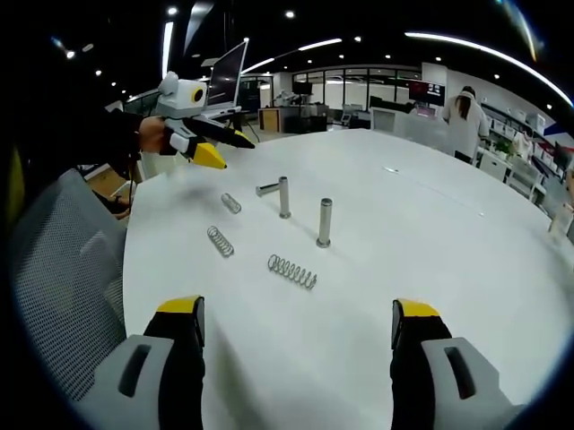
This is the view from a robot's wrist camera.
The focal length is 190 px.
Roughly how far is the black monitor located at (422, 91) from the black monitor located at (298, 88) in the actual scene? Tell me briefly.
Straight line: 302.2 cm.
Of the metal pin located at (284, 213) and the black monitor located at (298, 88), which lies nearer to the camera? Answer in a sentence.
The nearer one is the metal pin.
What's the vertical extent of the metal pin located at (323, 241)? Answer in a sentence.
It stands 5.8 cm high.
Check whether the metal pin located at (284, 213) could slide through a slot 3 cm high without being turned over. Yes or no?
no
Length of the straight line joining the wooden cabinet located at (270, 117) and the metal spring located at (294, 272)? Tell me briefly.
Somewhere around 499.2 cm.
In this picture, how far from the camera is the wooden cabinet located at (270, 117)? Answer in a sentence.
It's 436.6 cm away.
